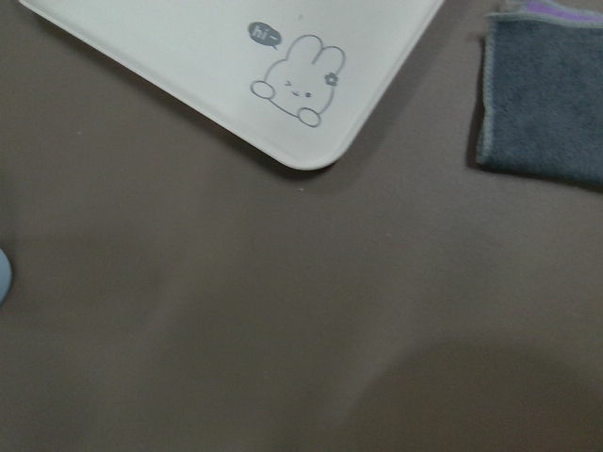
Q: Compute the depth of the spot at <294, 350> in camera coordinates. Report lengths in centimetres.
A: 30.5 centimetres
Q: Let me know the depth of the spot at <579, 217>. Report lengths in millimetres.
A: 305 millimetres
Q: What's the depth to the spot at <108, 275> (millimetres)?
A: 320 millimetres
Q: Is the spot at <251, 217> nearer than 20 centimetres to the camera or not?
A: Nope
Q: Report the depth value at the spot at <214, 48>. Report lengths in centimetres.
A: 33.6 centimetres
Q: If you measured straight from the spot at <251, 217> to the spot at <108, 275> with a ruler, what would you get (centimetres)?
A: 11.3 centimetres
